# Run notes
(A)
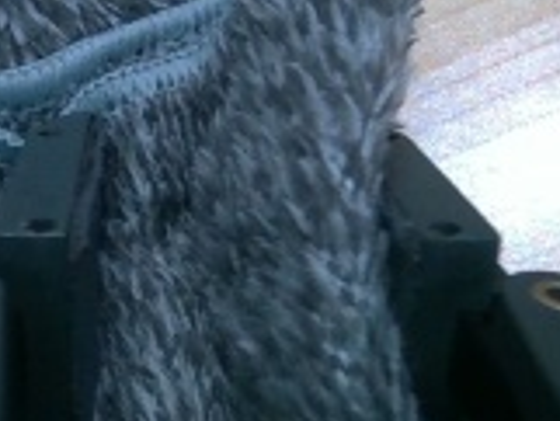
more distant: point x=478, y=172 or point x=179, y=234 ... point x=478, y=172
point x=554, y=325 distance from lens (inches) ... 2.9
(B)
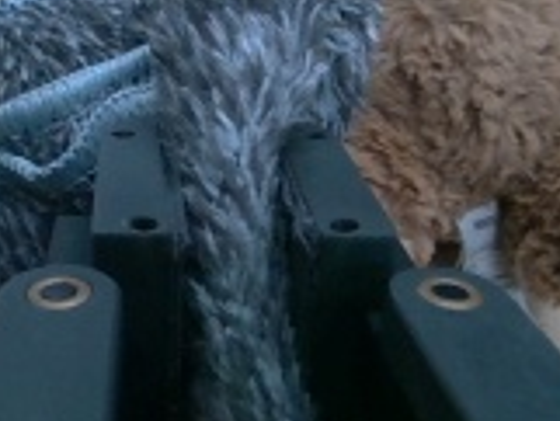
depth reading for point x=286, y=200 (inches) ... 3.7
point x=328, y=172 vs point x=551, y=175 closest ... point x=328, y=172
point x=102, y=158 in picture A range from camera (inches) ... 3.7
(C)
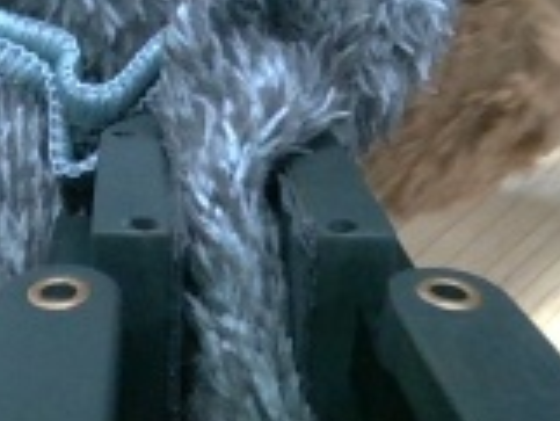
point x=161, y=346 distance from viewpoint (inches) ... 3.3
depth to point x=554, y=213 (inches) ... 9.5
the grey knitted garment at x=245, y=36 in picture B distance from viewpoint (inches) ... 4.0
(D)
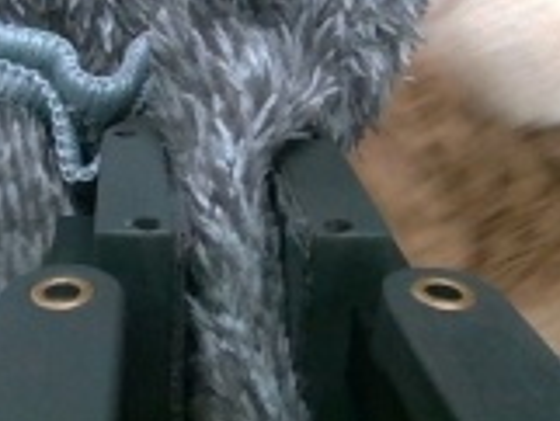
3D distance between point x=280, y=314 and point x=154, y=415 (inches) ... 0.7
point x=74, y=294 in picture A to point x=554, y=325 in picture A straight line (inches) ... 1.8
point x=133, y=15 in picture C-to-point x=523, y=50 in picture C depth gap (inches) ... 2.7
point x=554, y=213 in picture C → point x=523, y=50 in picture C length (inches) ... 3.0
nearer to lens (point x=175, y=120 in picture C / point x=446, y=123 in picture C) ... point x=175, y=120 in picture C
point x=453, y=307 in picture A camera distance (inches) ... 3.2
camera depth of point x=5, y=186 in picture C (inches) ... 4.0
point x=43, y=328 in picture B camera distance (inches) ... 2.7
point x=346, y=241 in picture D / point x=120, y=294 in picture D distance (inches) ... 1.0
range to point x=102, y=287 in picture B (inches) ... 2.9
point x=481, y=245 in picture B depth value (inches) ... 10.7
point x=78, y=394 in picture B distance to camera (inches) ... 2.4
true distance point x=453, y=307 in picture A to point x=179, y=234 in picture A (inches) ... 1.3
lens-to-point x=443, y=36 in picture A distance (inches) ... 5.3
